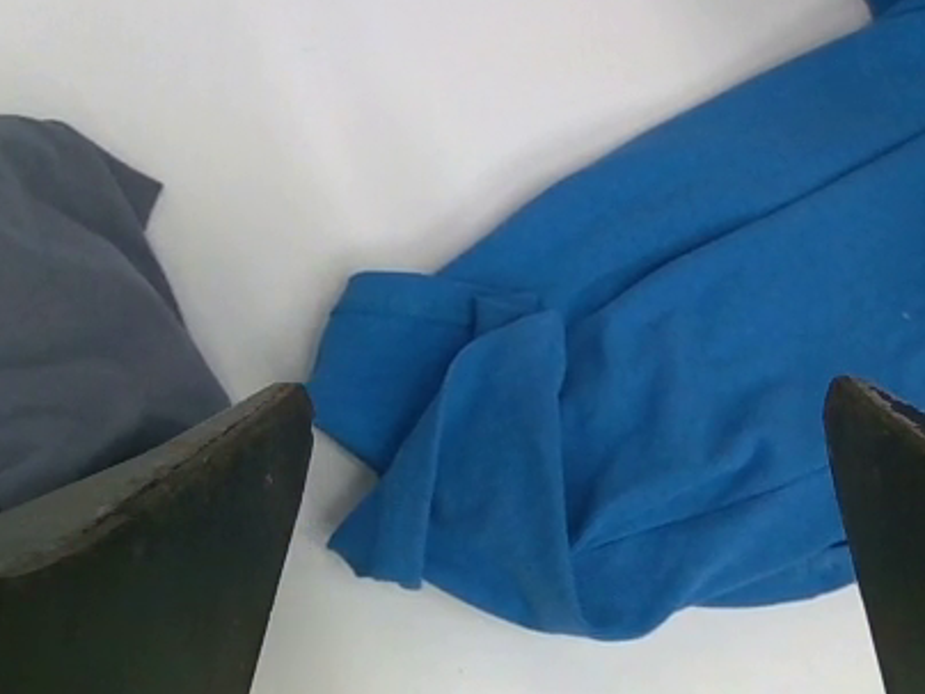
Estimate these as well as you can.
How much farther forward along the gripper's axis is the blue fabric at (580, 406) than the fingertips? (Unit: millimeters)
107 millimeters
